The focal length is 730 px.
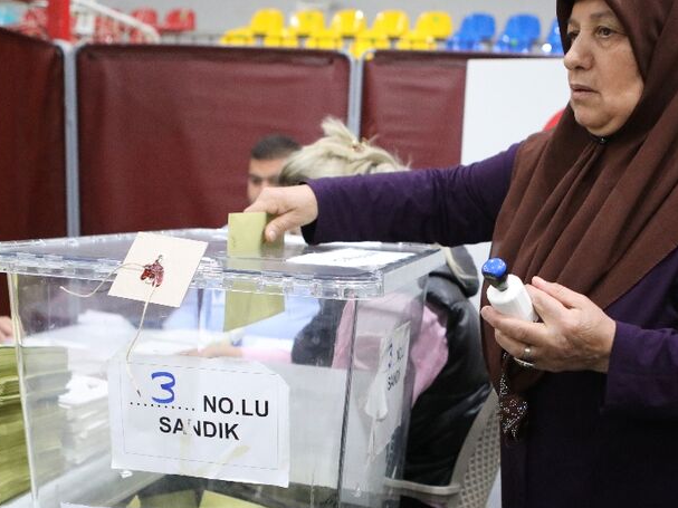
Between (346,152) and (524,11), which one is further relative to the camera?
(524,11)

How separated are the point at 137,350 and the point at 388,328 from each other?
0.26m

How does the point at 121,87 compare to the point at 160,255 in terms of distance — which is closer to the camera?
the point at 160,255

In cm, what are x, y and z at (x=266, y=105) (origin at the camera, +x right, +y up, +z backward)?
(-31, 63, -314)

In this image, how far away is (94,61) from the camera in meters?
3.23

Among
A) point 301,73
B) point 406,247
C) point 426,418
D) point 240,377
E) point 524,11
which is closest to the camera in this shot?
point 240,377

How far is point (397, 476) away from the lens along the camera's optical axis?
98cm

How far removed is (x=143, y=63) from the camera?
10.5ft

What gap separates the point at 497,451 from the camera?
129 centimetres

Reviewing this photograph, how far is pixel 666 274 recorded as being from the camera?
2.35ft

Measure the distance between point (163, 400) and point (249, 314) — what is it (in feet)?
0.36

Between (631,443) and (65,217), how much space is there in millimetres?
3041

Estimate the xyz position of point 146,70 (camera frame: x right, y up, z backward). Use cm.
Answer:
(-83, 79, -319)

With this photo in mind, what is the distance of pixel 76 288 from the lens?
0.74 metres

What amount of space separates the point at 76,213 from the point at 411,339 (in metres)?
2.72

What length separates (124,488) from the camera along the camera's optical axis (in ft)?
2.36

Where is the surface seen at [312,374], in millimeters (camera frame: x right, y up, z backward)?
(-24, -111, -668)

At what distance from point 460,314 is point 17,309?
0.65 meters

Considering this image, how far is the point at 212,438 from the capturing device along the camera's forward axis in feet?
2.12

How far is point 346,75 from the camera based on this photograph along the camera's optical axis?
3.01 m

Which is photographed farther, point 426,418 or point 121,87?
point 121,87

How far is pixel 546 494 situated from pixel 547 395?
0.11m

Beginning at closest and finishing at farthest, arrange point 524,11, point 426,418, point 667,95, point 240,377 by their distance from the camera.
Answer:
point 240,377 → point 667,95 → point 426,418 → point 524,11
